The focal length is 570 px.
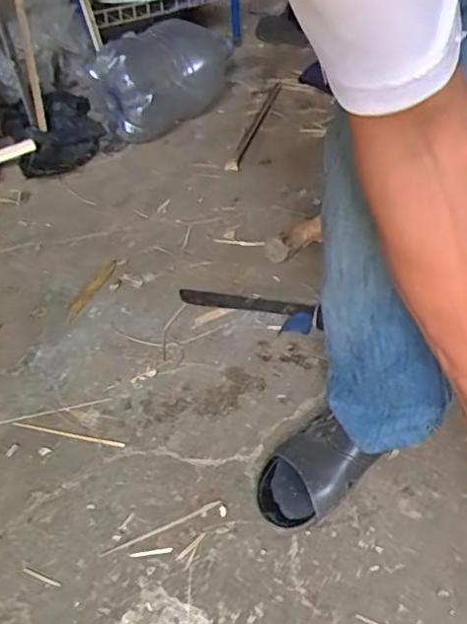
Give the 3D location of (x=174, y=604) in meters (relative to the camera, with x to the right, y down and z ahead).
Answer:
(-0.068, 0.338, 0.654)

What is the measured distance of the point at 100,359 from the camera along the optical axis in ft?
3.062

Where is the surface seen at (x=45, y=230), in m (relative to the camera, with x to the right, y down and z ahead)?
(-0.402, -0.175, 1.208)

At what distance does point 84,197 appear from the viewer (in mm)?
1309

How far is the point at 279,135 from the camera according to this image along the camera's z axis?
4.808 ft

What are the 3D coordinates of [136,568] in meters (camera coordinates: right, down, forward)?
(-0.117, 0.309, 0.684)

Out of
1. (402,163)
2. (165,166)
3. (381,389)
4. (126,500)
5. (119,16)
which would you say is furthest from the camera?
(119,16)

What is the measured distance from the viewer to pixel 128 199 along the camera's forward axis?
128.7cm

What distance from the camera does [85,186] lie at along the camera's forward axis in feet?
4.445

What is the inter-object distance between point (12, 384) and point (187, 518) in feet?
1.224

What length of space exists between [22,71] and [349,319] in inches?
50.35

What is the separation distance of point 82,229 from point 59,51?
0.746m

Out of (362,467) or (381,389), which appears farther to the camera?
(362,467)

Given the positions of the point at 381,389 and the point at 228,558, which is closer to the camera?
the point at 381,389

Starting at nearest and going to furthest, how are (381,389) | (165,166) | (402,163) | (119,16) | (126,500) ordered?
(402,163), (381,389), (126,500), (165,166), (119,16)

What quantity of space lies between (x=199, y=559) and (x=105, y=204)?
2.760 ft

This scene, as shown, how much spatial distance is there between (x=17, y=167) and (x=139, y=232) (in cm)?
44.3

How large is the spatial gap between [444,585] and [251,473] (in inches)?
10.51

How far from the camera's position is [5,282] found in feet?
3.529

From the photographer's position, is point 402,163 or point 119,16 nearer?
point 402,163

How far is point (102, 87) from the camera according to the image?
1408 millimetres

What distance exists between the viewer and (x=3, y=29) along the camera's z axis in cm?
140.0

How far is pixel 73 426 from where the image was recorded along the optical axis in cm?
84.4
